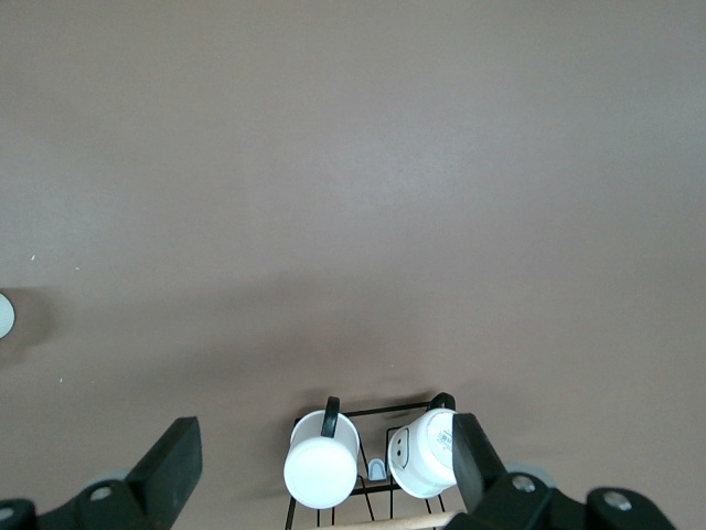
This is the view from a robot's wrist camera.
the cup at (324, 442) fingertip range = 371 mm
